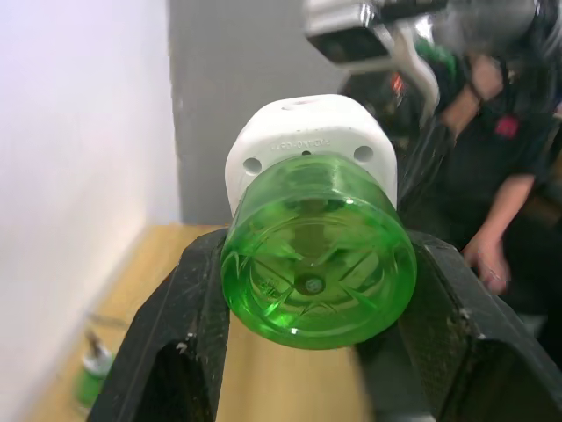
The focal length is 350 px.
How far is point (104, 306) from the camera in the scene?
40.8cm

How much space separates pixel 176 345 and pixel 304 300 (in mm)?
32

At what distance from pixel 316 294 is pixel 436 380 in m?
0.03

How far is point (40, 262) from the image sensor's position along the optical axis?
302 mm

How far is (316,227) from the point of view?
0.07 meters

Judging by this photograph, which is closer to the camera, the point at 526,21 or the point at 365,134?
the point at 365,134

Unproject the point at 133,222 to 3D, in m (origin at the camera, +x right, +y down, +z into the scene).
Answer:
(-0.213, 0.021, 0.512)

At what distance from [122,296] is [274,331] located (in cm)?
40.1

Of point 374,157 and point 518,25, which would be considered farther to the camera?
point 518,25

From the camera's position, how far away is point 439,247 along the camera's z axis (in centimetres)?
7.8

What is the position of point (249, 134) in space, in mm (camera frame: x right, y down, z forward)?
(-8, -22, 104)

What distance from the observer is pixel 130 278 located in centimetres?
45.7

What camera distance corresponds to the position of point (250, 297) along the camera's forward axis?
0.08 meters

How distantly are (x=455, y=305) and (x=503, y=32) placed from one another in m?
0.27

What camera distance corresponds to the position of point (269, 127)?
103 millimetres

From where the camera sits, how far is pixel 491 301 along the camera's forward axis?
0.205 ft

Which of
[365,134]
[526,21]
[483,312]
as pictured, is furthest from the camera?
[526,21]
